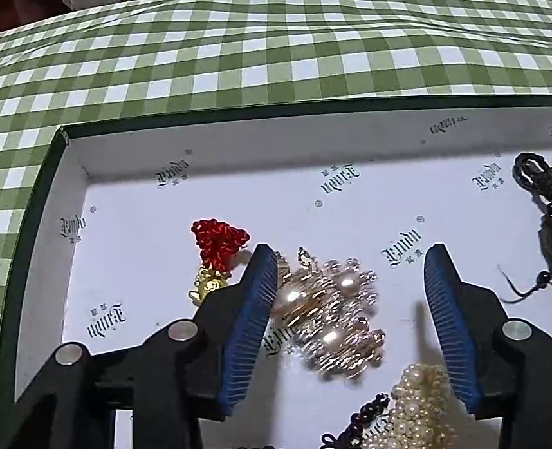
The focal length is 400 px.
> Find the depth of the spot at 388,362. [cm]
Roughly 13.5 cm.
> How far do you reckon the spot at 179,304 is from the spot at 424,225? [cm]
Roughly 10.6 cm.
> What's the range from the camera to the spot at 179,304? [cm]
Roughly 15.3 cm.
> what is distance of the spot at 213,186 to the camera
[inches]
Roughly 7.0 in.
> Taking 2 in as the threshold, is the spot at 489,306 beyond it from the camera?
Yes.
